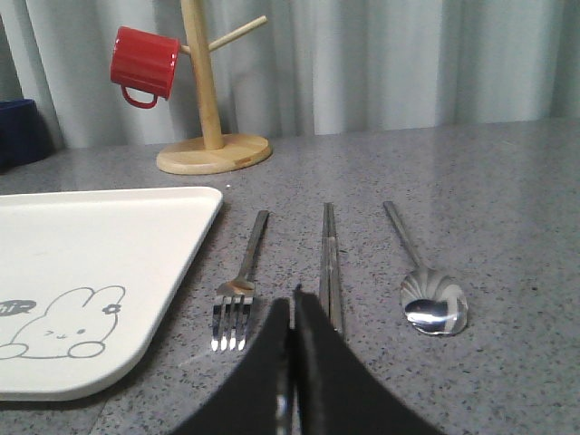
How far away from the viewer does point 211,222 sit in centimetres? Digits only.

38.2

What's the length of the vector from point 381,102 to point 446,103 in centimetres? Digits only.

8.9

the camera and point 381,102 more than 47 centimeters apart?

Yes

Is point 472,290 nearer to the camera than point 401,139, or the other way round?

point 472,290

Check whether the distance from the camera to point 38,336 exceeds 59 centimeters.

No

